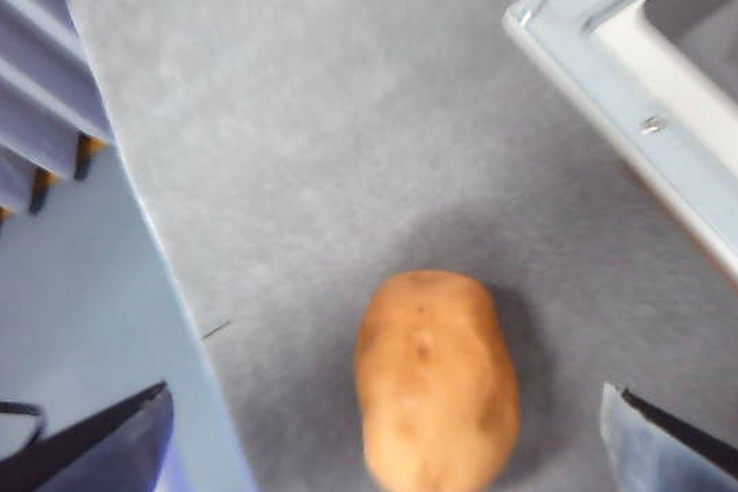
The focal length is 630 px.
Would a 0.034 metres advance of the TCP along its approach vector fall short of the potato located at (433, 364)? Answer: Yes.
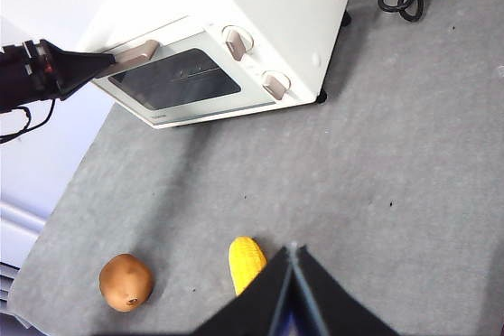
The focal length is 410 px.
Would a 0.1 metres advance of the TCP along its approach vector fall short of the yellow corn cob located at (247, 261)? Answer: Yes.
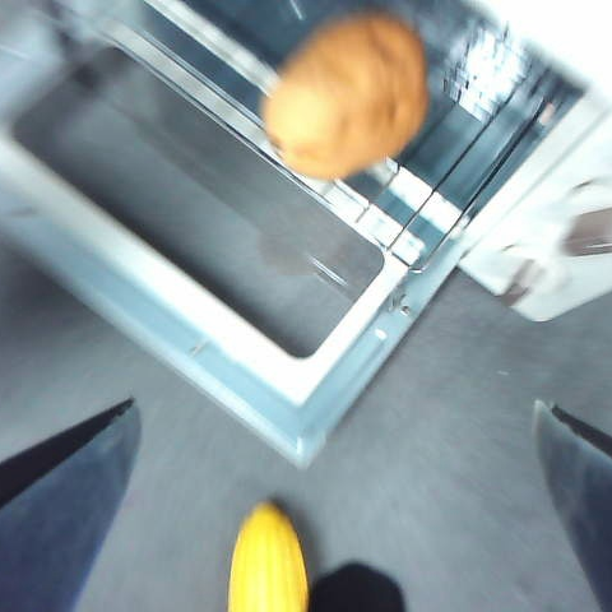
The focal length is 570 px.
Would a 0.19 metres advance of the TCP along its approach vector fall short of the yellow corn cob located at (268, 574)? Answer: No.
